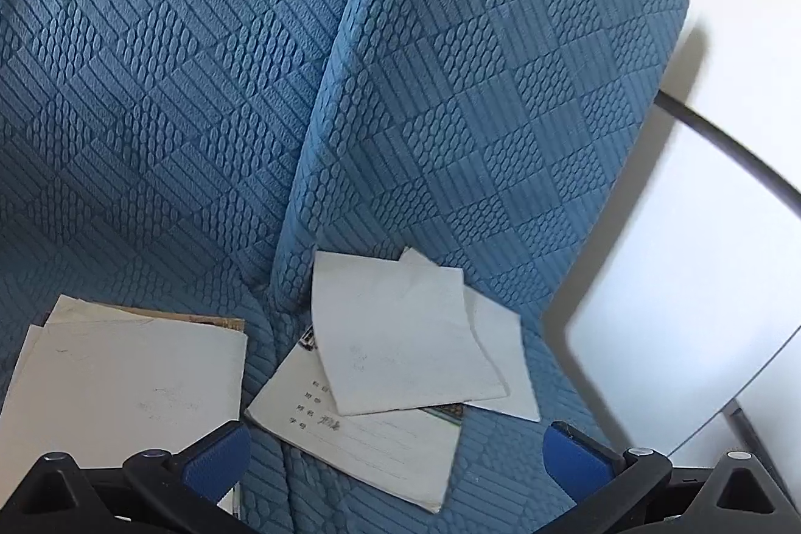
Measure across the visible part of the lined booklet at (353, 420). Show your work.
Actual span: about 17.2 cm
Endpoints: (274, 375), (450, 475)
Span in pixels = sqrt((450 - 274)^2 + (475 - 375)^2) = 202 px
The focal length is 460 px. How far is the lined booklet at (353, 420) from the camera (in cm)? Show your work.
Distance from the camera = focal length * actual span / span in pixels = 460 * 17.2 / 202 = 39.2 cm
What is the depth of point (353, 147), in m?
0.37
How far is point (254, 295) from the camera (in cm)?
44.6
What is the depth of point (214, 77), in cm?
32.6
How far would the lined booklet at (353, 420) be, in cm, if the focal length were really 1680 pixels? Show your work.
Distance from the camera = focal length * actual span / span in pixels = 1680 * 17.2 / 202 = 143.0 cm
